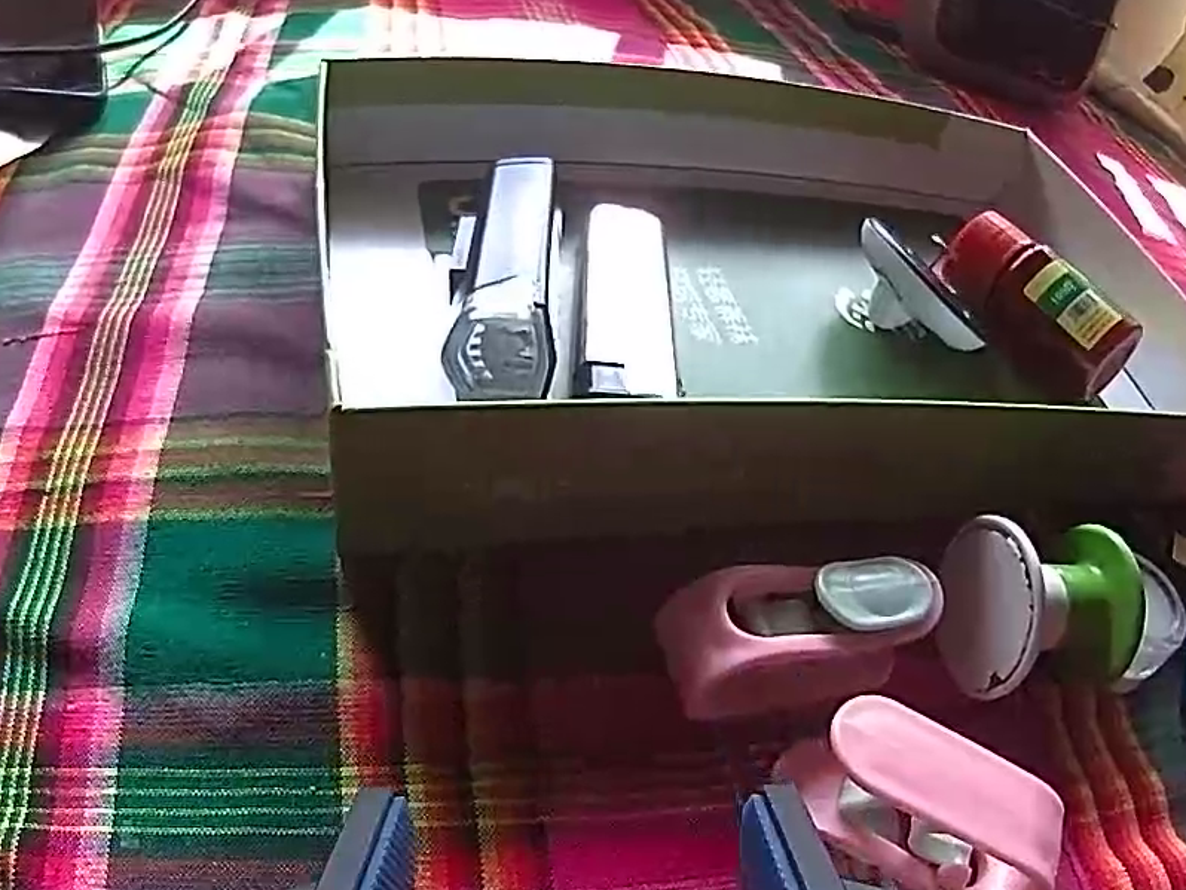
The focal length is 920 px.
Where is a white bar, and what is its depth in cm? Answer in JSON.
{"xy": [627, 294], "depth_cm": 20.5}
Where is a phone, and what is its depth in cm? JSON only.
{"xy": [6, 40], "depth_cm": 24.5}
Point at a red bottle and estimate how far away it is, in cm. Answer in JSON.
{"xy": [1050, 288], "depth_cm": 21.6}
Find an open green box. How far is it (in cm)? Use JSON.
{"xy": [721, 462], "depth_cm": 16.0}
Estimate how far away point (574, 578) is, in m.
0.17
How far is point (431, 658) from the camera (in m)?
0.15
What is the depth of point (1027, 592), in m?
0.14
